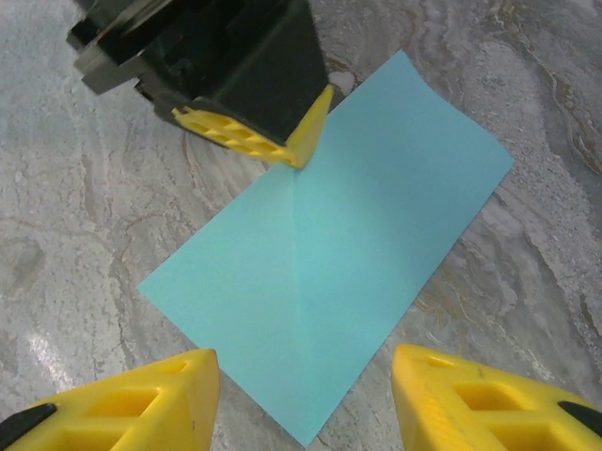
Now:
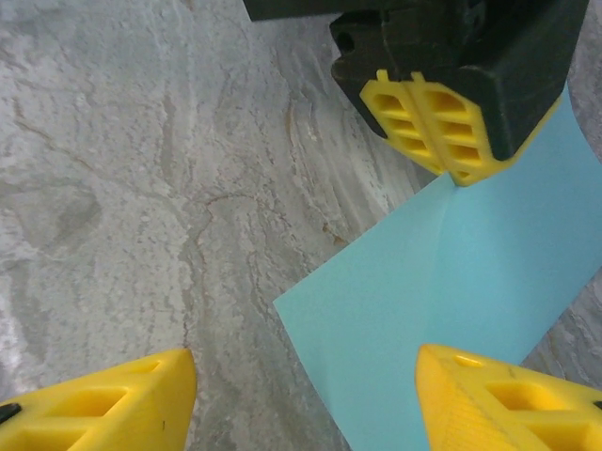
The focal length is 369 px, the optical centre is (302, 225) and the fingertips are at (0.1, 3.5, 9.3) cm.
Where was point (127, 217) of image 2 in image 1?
[65, 255]
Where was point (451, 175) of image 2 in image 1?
[283, 163]
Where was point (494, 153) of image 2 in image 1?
[276, 143]
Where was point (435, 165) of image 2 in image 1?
[270, 159]
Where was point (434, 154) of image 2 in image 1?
[259, 152]
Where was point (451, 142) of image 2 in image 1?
[254, 141]
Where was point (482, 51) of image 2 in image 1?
[206, 85]
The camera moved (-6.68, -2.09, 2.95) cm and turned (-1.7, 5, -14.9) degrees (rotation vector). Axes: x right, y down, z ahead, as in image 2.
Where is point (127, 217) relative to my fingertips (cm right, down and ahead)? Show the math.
Same point in image 1: (65, 255)
Lens distortion: small
Without the rotation = (65, 255) rotated by (1.7, -5, 14.9) degrees = (19, 175)
Shift in x = 19 - 127 = -108 px
Pixels from centre = 19 - 302 = -283 px
Depth = (focal length · move right - pixels from centre · move ahead) / shift = (369 · (-6.68) - (-283) · 2.95) / (-108) = (-2464.92 - (-834.85)) / (-108) = -1630.07 / (-108) = 15.1 cm
Right of the camera = (x - centre x) · depth / focal length = (127 - 302) · 15.1 / 369 = -7.2 cm
Down from the camera = (y - centre y) · depth / focal length = (217 - 225) · 15.1 / 369 = -0.3 cm
Offset = (right, down, depth) - fingertips = (-7.2, -0.3, 15.1) - (0.1, 3.5, 9.3) = (-7.3, -3.8, 5.8) cm
Would closing now pinch that exact spot? no
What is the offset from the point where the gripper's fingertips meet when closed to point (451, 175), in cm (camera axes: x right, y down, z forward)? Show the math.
Same point in image 1: (283, 163)
Lens distortion: small
Without the rotation = (283, 163) rotated by (1.7, -5, 14.9) degrees = (269, 144)
Shift in x = 269 - 451 = -182 px
Pixels from centre = 269 - 302 = -33 px
Depth = (focal length · move right - pixels from centre · move ahead) / shift = (369 · (-6.68) - (-33) · 2.95) / (-182) = (-2464.92 - (-97.35)) / (-182) = -2367.57 / (-182) = 13.0 cm
Right of the camera = (x - centre x) · depth / focal length = (451 - 302) · 13.0 / 369 = 5.2 cm
Down from the camera = (y - centre y) · depth / focal length = (175 - 225) · 13.0 / 369 = -1.8 cm
Offset = (right, down, depth) - fingertips = (5.2, -1.8, 13.0) - (0.1, 3.5, 9.3) = (5.1, -5.3, 3.7) cm
Would closing now pinch that exact spot? no
